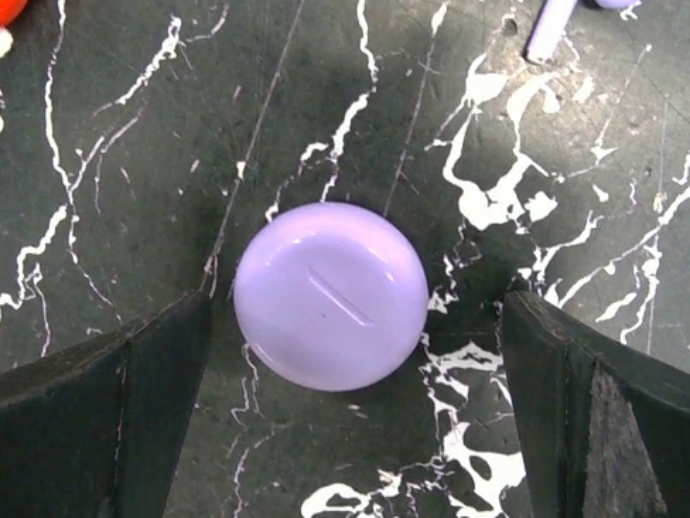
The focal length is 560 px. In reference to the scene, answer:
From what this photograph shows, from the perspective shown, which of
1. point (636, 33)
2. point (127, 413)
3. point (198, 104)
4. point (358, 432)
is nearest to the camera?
point (127, 413)

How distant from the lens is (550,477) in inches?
4.24

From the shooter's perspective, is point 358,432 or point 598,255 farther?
point 358,432

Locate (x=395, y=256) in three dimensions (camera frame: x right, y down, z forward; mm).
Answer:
(12, -1, 132)

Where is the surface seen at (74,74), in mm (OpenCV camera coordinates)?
(-70, -48, 147)

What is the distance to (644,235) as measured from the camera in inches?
5.49

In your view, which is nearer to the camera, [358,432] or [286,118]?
[286,118]

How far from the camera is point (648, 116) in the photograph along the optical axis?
0.130 metres

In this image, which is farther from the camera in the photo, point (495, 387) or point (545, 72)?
point (495, 387)

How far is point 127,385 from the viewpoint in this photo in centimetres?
10.1

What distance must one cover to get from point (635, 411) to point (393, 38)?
100 mm

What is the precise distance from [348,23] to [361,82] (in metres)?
0.014

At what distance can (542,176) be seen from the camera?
5.45 inches

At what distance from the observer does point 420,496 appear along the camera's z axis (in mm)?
175

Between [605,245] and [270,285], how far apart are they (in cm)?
8.7

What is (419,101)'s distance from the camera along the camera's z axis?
13.7 centimetres

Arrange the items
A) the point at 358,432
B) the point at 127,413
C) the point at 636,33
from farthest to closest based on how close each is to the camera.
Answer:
the point at 358,432
the point at 636,33
the point at 127,413

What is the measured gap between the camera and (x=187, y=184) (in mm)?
153

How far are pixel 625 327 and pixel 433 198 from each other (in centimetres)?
6.4

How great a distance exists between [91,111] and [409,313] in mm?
99

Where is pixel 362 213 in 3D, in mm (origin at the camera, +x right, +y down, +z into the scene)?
(4, -11, 135)

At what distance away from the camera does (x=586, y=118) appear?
13.3 cm

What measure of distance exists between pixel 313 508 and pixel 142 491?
0.087m
